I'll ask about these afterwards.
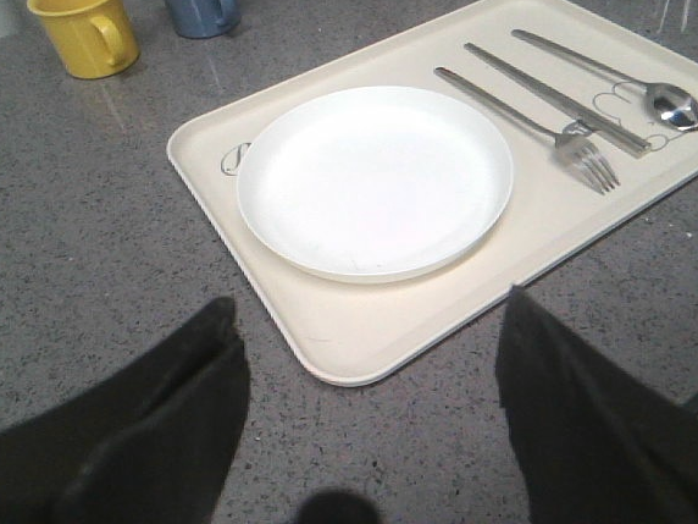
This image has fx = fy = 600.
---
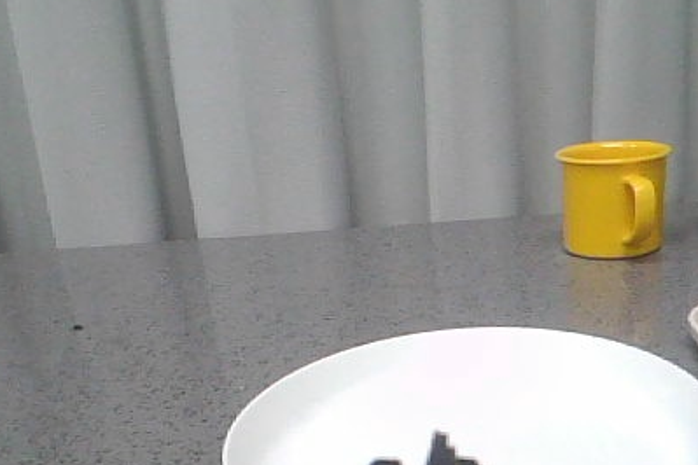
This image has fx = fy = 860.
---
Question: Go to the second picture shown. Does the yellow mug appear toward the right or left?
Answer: Right

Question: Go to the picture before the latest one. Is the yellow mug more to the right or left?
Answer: Left

